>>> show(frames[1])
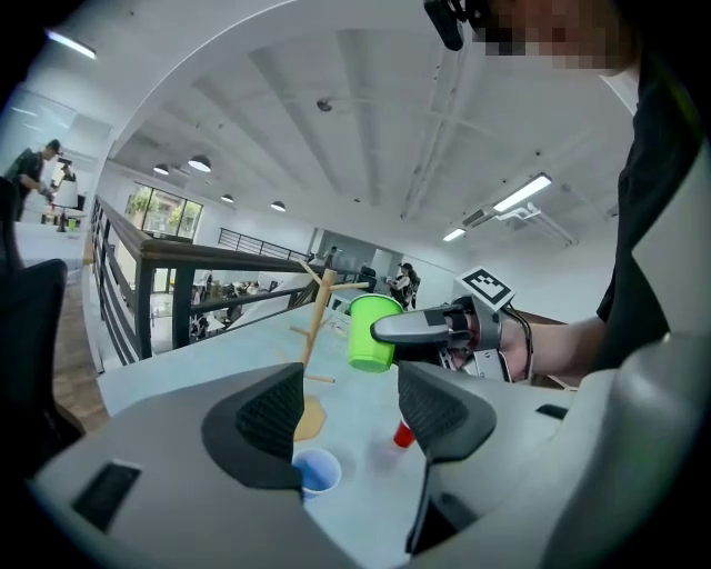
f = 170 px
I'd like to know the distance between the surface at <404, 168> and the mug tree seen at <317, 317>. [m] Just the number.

4.11

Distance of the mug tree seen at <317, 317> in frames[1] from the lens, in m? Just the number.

0.30

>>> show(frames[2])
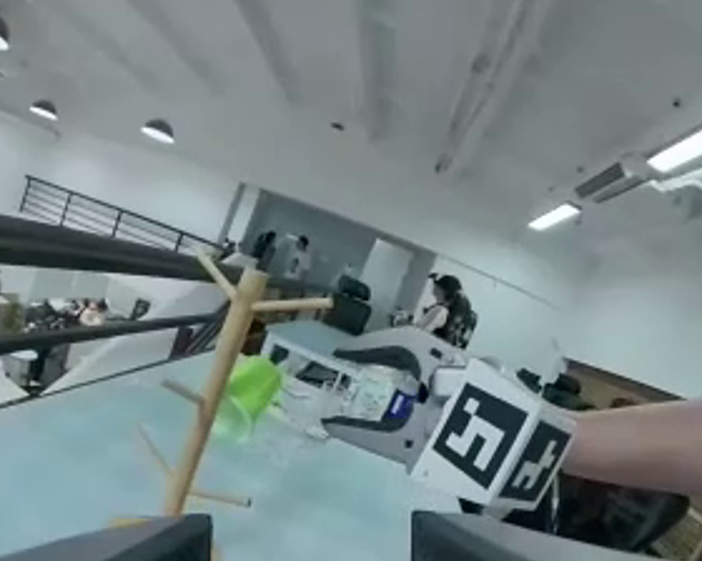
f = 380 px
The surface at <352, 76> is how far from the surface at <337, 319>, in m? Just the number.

2.99

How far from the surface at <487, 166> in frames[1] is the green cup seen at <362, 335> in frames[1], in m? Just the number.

3.79

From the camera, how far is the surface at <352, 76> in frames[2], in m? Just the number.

4.53

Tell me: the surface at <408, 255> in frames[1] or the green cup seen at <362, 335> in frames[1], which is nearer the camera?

green cup seen at <362, 335> in frames[1]

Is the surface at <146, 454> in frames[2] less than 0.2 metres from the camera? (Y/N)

N

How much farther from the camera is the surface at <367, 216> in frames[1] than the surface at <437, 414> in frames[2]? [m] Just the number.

5.49

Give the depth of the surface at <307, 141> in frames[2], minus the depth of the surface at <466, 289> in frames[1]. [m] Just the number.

5.69

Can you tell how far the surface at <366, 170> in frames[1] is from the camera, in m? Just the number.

3.86

